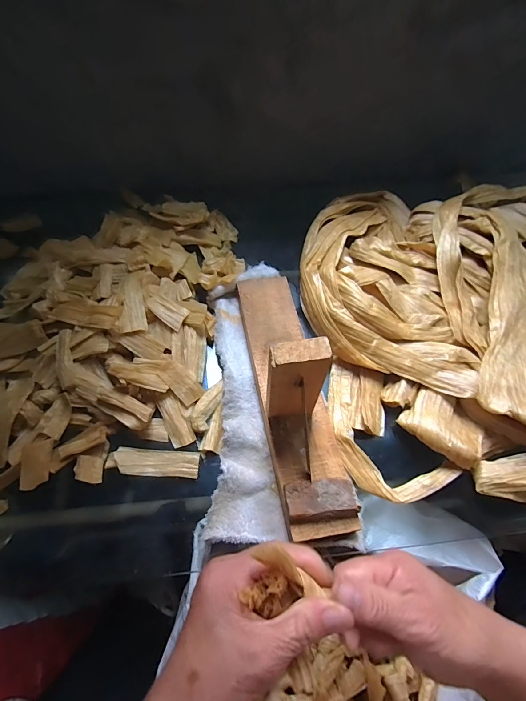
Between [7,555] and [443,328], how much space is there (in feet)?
2.031

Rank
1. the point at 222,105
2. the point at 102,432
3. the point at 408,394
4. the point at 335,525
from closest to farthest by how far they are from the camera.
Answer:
the point at 335,525, the point at 102,432, the point at 408,394, the point at 222,105

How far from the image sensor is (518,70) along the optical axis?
19.75 inches

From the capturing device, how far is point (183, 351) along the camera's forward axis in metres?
0.374

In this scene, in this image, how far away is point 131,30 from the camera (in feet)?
1.302

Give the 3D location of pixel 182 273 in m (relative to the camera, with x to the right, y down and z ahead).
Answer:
(-0.096, -0.088, 0.418)

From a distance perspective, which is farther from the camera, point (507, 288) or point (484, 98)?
point (484, 98)

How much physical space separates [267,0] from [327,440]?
451 mm

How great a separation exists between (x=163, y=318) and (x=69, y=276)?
134 millimetres

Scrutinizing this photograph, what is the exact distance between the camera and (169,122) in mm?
461

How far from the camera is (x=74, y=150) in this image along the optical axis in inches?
18.56

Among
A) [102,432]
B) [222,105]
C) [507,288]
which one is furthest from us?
[222,105]

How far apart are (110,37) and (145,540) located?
756 millimetres

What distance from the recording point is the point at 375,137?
512mm

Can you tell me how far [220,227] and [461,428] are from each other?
373mm

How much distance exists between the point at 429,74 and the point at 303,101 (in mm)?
154

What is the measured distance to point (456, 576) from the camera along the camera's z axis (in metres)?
0.368

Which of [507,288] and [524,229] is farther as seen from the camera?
[524,229]

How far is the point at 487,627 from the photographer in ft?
0.724

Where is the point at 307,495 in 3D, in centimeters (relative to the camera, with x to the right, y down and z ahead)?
(3.5, 12.0, 28.7)

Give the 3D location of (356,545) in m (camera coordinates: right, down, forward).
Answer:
(0.076, 0.163, 0.291)

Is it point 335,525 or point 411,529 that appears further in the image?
point 411,529

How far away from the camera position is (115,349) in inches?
13.93
